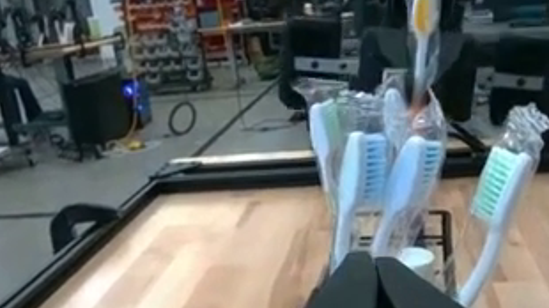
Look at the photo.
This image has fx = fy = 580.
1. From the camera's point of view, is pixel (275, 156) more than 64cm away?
Yes.
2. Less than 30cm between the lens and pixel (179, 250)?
No.
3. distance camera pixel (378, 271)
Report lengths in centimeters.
Approx. 9.4cm.
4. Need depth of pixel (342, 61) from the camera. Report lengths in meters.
Approx. 0.415m.
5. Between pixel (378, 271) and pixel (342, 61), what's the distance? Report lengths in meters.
Approx. 0.334m.
